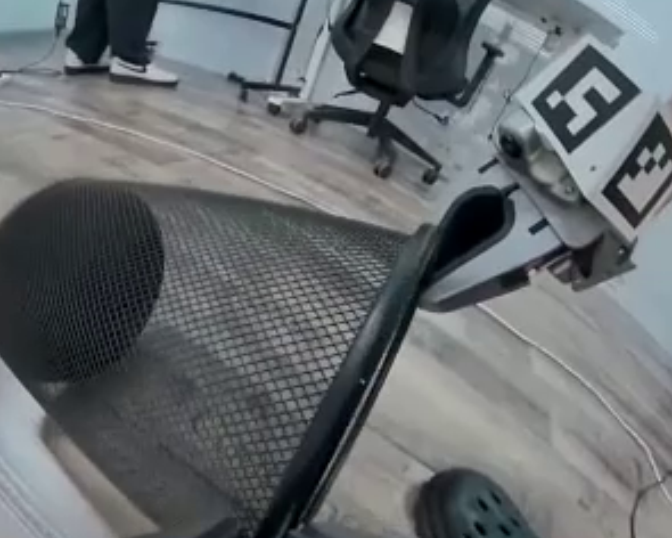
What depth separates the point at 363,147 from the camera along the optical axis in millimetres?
1611

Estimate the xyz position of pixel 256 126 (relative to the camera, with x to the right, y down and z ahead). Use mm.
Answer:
(-281, -545, 1282)

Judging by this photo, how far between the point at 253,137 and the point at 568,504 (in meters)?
1.243

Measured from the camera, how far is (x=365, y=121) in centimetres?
151.0

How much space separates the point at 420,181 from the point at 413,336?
43.76 inches

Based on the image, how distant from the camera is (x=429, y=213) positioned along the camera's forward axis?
1.202m

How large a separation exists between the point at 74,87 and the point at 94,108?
1.118 feet

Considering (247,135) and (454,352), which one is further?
(247,135)

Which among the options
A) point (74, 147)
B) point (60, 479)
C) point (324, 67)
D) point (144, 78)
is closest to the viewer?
point (60, 479)

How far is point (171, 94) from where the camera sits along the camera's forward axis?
1.341m

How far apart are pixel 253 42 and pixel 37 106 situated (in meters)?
1.445

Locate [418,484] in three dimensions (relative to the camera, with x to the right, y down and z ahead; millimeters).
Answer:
(104, 239, 345)

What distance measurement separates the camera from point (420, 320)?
2.059 ft

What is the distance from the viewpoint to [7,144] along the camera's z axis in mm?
592

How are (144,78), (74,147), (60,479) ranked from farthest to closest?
(144,78)
(74,147)
(60,479)

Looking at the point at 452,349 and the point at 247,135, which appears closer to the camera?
the point at 452,349

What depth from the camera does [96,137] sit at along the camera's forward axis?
2.471 feet

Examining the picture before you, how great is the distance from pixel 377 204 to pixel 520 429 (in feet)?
2.347

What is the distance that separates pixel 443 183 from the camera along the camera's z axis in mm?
1724

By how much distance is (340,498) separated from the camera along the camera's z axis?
294 millimetres

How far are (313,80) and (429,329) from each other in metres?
1.504

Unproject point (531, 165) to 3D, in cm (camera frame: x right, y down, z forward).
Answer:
(11.5, -6.4, 20.1)

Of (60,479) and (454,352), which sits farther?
(454,352)
